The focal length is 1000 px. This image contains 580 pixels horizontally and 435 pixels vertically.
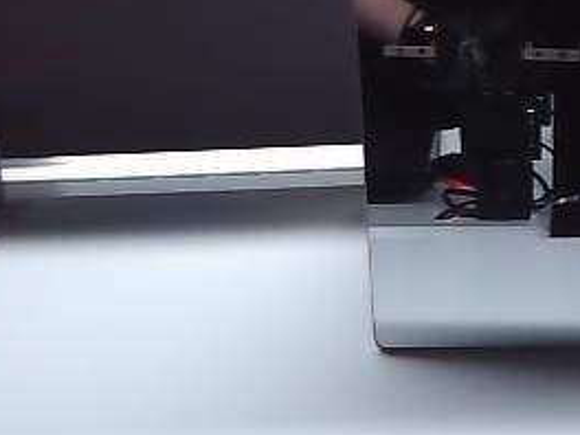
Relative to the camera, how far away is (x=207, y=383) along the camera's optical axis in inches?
18.40

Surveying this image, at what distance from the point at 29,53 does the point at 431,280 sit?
385 mm

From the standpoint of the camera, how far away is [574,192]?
0.438 metres

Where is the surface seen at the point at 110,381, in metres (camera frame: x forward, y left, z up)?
(0.479, 0.085, -0.078)

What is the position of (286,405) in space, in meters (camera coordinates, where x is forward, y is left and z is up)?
(0.442, 0.002, -0.084)

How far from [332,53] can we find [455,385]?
313 mm

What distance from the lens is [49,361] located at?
0.502m

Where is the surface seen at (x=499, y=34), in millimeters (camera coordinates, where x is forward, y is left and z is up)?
(426, -89, 78)

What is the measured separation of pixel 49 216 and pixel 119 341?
0.685 ft

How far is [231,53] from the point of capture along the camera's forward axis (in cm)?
69.9

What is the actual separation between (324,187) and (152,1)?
171 mm

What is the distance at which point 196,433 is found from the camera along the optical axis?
42.8 cm

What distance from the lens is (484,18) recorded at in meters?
0.426

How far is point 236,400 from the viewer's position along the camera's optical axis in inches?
17.71

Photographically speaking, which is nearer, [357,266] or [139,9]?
[357,266]

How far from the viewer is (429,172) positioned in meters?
0.448

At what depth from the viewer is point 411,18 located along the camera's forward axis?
432 mm

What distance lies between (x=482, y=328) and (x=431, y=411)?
57 mm

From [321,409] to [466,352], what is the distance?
81 millimetres
